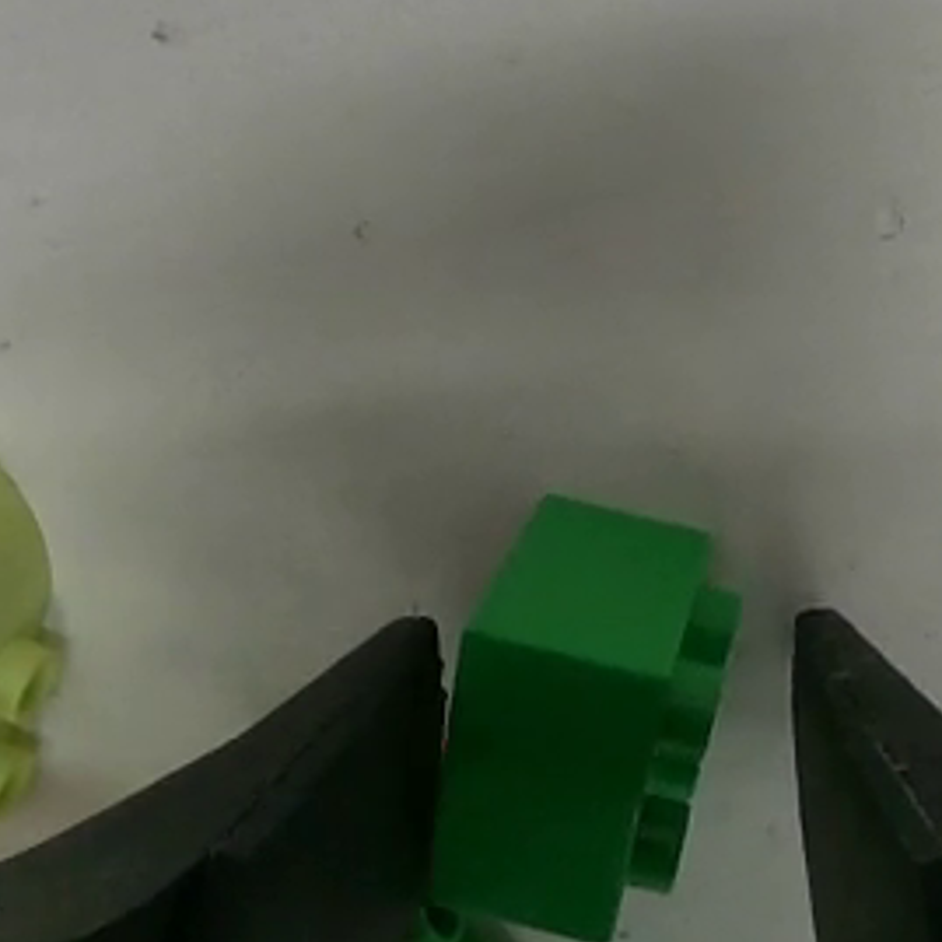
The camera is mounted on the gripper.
**Question:** need width of the dark green lego @ (600, 635)
**Answer:** 2.5 cm.

**Question:** The dark green lego @ (600, 635) — real length?
**Answer:** 4.3 cm.

**Question:** What depth would a depth sensor at the camera report for the dark green lego @ (600, 635)?
**Answer:** 13.0 cm.

